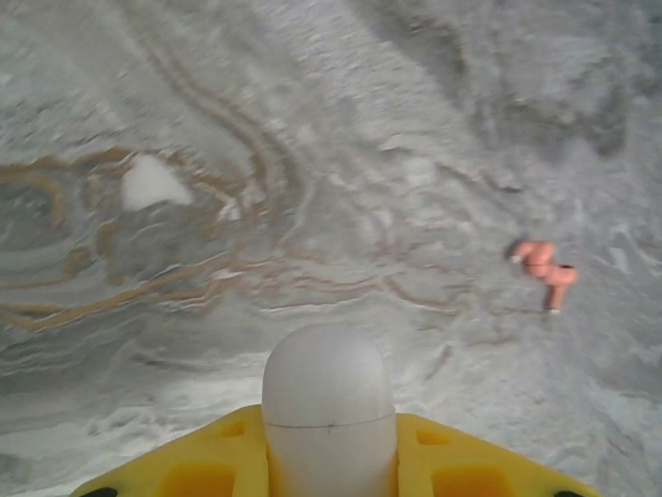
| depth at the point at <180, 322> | 152 millimeters |
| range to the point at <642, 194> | 436 millimeters |
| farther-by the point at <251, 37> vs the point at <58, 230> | 54 millimeters |
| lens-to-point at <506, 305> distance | 269 millimeters |
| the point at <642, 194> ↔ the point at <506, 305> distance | 260 millimeters |
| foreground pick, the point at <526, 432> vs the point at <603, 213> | the point at <526, 432> |
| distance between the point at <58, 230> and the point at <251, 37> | 104 millimeters |
